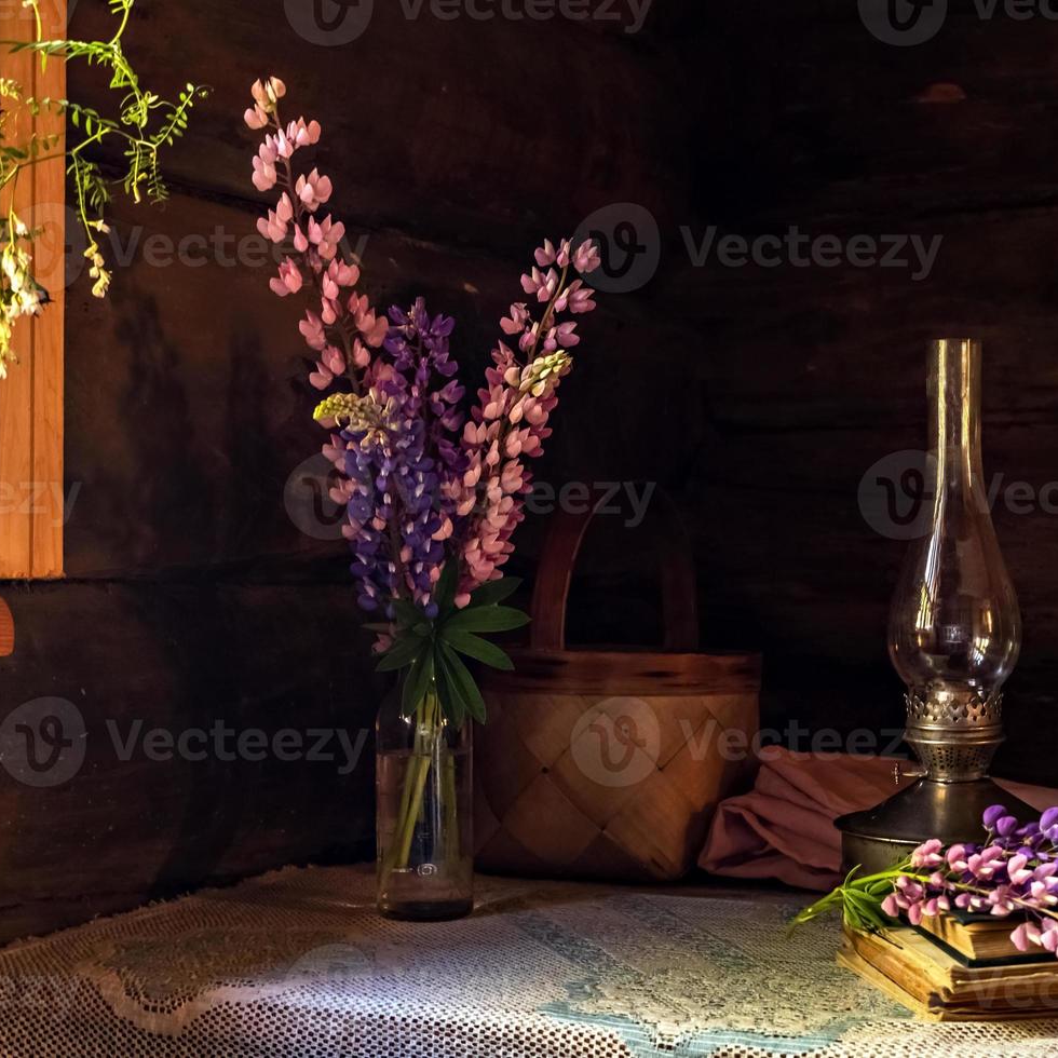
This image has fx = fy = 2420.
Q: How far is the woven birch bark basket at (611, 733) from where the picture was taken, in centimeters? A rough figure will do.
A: About 165 cm
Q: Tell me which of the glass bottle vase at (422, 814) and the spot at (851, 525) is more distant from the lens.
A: The spot at (851, 525)
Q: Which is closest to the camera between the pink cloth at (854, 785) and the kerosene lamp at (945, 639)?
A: The kerosene lamp
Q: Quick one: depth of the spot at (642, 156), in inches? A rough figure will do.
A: About 81 in
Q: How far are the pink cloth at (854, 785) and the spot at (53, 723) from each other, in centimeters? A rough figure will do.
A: About 60 cm
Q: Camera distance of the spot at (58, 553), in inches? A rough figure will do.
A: About 58 in
